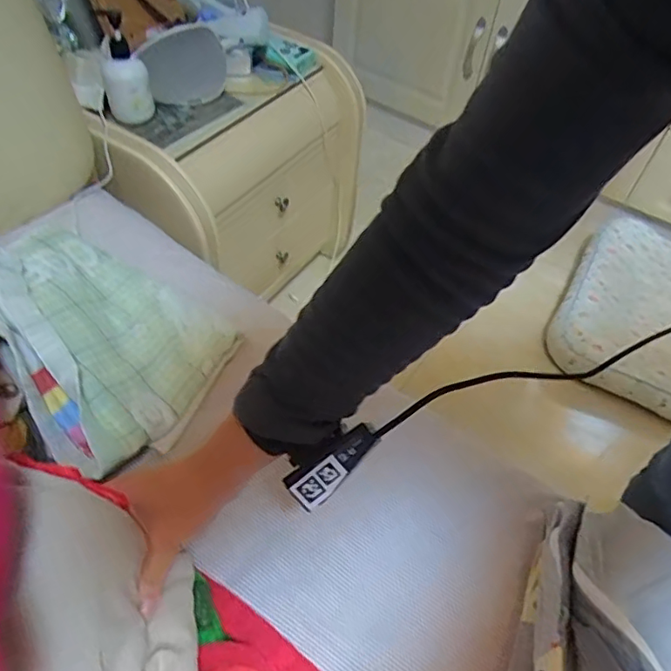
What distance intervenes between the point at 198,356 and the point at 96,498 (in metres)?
0.21

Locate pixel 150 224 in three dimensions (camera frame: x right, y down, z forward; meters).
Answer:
(-0.254, -0.152, 0.750)

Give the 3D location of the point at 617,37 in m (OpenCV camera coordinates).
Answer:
(0.115, -0.122, 0.223)

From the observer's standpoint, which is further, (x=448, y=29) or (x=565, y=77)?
(x=448, y=29)

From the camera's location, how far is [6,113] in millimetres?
927

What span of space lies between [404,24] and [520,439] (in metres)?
1.24

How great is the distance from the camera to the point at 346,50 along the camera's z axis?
60.73 inches

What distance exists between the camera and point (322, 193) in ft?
3.79

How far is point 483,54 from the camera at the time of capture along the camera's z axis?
1.35 m

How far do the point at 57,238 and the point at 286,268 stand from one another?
62.0cm

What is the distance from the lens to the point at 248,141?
2.941 ft

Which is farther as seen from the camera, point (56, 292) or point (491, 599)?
point (56, 292)

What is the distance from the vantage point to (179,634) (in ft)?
1.23

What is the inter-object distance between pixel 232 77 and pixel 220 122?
0.361 ft

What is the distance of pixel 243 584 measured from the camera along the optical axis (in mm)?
458

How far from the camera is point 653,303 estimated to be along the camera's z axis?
4.277 ft

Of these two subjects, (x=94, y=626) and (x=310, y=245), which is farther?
(x=310, y=245)

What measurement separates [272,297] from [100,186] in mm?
501

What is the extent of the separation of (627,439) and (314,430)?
99.6cm

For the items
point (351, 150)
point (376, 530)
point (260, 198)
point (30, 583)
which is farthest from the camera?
point (351, 150)

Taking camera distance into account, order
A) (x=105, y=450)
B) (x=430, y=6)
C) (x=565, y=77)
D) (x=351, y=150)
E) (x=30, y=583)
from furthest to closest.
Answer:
(x=430, y=6)
(x=351, y=150)
(x=105, y=450)
(x=30, y=583)
(x=565, y=77)

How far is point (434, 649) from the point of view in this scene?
17.37 inches

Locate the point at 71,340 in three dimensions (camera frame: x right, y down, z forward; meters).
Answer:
(-0.246, 0.004, 0.511)
